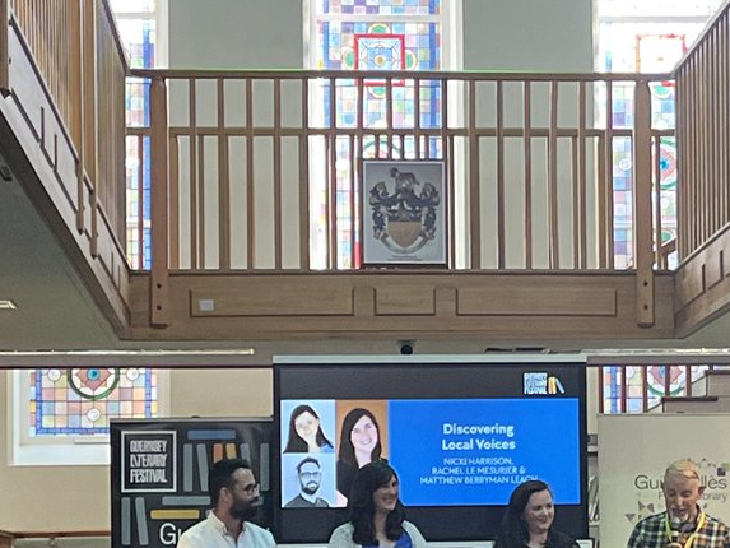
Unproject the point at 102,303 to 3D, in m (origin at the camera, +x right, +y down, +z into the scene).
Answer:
(-1.15, 0.13, 8.36)

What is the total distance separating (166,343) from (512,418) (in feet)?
6.12

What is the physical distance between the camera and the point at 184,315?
9352 mm

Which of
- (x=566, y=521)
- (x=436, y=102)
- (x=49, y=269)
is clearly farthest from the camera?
(x=436, y=102)

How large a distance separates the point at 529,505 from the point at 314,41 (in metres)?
6.15

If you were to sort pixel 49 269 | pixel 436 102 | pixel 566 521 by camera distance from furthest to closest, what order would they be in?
pixel 436 102 > pixel 566 521 > pixel 49 269

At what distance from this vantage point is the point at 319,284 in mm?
9392

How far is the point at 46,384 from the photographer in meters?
13.4

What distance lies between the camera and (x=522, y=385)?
30.0 ft

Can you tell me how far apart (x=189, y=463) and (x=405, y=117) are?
405cm

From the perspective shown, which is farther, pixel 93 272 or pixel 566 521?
pixel 566 521

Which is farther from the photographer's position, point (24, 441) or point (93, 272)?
point (24, 441)

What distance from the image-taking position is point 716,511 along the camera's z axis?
29.4 ft

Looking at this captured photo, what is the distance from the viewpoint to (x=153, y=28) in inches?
519

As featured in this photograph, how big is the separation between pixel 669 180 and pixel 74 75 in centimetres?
826

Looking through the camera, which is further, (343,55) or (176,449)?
(343,55)

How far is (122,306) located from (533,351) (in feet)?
7.88

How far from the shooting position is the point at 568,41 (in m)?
13.0

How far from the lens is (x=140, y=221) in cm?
846

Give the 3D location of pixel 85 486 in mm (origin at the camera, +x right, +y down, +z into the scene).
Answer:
(-1921, 1467, 13105)

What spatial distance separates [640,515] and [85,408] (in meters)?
5.49

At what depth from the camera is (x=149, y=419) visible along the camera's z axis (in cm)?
1038

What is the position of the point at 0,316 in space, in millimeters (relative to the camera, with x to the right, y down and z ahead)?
(-1749, 210, 9228)
